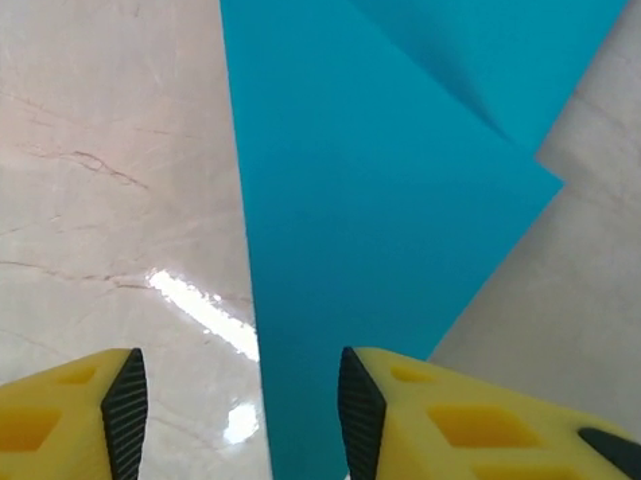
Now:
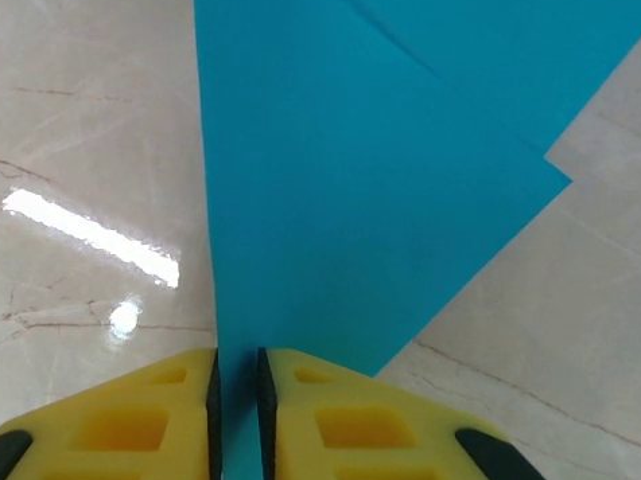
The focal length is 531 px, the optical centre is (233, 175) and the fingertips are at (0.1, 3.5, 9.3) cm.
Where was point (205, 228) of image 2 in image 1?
[242, 227]
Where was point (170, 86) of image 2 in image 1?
[225, 130]
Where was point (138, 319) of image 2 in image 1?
[187, 287]
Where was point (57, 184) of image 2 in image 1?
[150, 190]
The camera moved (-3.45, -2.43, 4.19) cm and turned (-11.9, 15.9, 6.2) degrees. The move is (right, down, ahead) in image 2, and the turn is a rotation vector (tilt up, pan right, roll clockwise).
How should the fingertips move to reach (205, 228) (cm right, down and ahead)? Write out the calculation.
Match in image 1: (242, 227)
Lens distortion: small
With the camera's turn undone = (242, 227) rotated by (11.9, -15.9, -6.2) degrees = (91, 123)
Parallax in x = 91 − 205 = -114 px
Pixels from centre = 91 − 233 = -142 px
Depth = (focal length × move right − pixels from centre × move ahead) ÷ parallax = (531 × (-3.45) − (-142) × 4.19) ÷ (-114) = (-1831.95 − (-594.98)) ÷ (-114) = -1236.97 ÷ (-114) = 10.9 cm
Right of the camera = (x − centre x) × depth ÷ focal length = (205 − 233) × 10.9 ÷ 531 = -0.6 cm
Down from the camera = (y − centre y) × depth ÷ focal length = (228 − 175) × 10.9 ÷ 531 = 1.1 cm
Offset = (right, down, depth) − fingertips = (-0.6, 1.1, 10.9) − (0.1, 3.5, 9.3) = (-0.7, -2.4, 1.6) cm
Between the fingers? no
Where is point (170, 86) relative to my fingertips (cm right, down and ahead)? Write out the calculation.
Match in image 1: (225, 130)
Lens distortion: small
With the camera's turn undone = (225, 130) rotated by (11.9, -15.9, -6.2) degrees = (57, 20)
Parallax in x = 57 − 170 = -113 px
Pixels from centre = 57 − 233 = -176 px
Depth = (focal length × move right − pixels from centre × move ahead) ÷ parallax = (531 × (-3.45) − (-176) × 4.19) ÷ (-113) = (-1831.95 − (-737.44)) ÷ (-113) = -1094.51 ÷ (-113) = 9.7 cm
Right of the camera = (x − centre x) × depth ÷ focal length = (170 − 233) × 9.7 ÷ 531 = -1.2 cm
Down from the camera = (y − centre y) × depth ÷ focal length = (86 − 175) × 9.7 ÷ 531 = -1.6 cm
Offset = (right, down, depth) − fingertips = (-1.2, -1.6, 9.7) − (0.1, 3.5, 9.3) = (-1.3, -5.1, 0.4) cm
Between the fingers? no
